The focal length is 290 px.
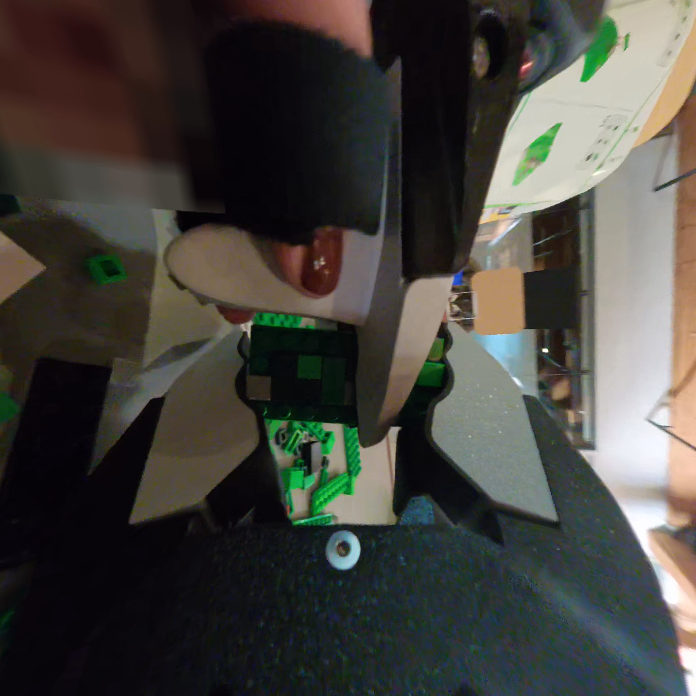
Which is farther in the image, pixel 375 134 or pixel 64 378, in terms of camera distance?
pixel 64 378

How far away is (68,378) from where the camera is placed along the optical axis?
7.9 cm

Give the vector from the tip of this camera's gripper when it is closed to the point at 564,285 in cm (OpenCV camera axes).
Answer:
(99.2, -27.8, 119.2)

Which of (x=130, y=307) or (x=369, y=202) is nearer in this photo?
(x=369, y=202)

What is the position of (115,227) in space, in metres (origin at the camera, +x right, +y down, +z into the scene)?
(-0.076, -0.040, 0.096)

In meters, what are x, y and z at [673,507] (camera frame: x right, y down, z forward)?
(3.617, 1.775, 3.246)

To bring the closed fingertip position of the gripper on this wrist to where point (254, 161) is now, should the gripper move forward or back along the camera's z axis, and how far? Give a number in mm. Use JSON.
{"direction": "back", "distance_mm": 102}

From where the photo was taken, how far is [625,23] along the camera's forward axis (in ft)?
0.835

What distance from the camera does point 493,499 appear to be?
61 millimetres

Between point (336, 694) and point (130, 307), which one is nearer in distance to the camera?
point (336, 694)

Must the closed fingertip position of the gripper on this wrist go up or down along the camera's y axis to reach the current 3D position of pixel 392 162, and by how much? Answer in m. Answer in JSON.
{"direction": "up", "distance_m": 0.028}

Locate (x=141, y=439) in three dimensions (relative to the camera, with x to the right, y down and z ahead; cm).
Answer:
(-5.2, 2.3, 7.4)

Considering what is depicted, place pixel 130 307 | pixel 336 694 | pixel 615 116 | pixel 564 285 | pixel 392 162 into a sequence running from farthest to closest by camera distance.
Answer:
1. pixel 564 285
2. pixel 615 116
3. pixel 130 307
4. pixel 392 162
5. pixel 336 694

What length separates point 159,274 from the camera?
110 millimetres

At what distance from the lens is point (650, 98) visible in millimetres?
308

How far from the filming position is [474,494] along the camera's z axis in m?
0.062

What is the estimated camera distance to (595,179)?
381 millimetres

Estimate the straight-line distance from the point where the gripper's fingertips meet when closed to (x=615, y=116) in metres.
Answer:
0.407

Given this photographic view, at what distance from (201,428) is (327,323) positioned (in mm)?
51

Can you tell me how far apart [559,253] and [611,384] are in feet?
5.222

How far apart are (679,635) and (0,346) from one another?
4.417 m

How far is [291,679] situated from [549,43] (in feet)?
0.574

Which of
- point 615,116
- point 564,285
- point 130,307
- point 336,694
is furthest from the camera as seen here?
point 564,285

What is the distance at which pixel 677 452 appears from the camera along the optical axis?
314.2cm

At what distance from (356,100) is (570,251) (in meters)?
4.253

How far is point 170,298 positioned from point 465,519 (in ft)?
0.399

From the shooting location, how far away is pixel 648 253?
9.768ft
